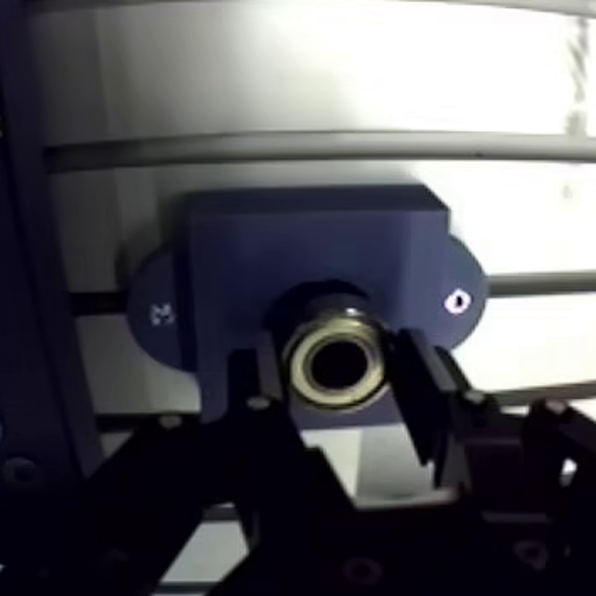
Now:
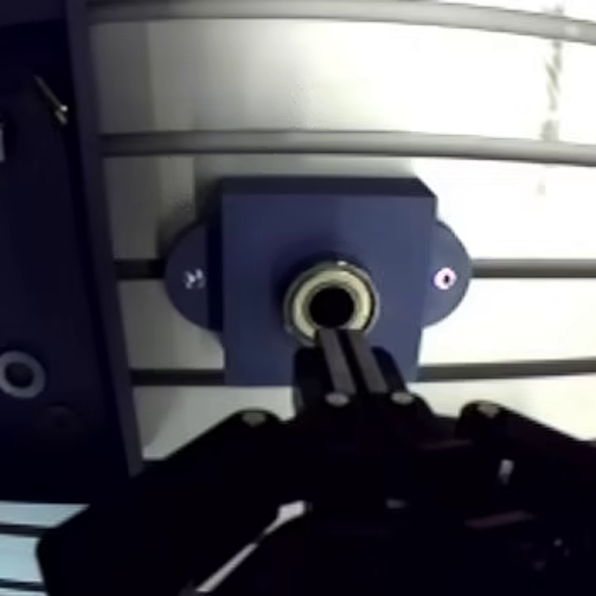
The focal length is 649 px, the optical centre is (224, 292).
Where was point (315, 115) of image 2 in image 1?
[298, 114]
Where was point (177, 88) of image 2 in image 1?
[132, 87]
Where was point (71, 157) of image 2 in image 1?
[10, 176]
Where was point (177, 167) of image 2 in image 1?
[137, 182]
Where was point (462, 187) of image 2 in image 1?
[476, 193]
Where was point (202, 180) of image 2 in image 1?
[167, 197]
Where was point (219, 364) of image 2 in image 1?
[196, 408]
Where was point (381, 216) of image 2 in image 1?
[383, 234]
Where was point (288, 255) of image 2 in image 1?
[272, 284]
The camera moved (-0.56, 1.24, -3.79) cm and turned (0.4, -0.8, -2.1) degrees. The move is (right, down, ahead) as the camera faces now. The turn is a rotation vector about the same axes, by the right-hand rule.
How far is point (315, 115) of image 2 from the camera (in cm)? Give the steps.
Same point in image 1: (298, 114)
Lens distortion: too large to triangulate
Estimated depth ≈ 22.4 cm
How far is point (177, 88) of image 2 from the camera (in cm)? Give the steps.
Same point in image 1: (132, 87)
Lens distortion: too large to triangulate
Estimated depth ≈ 22.1 cm
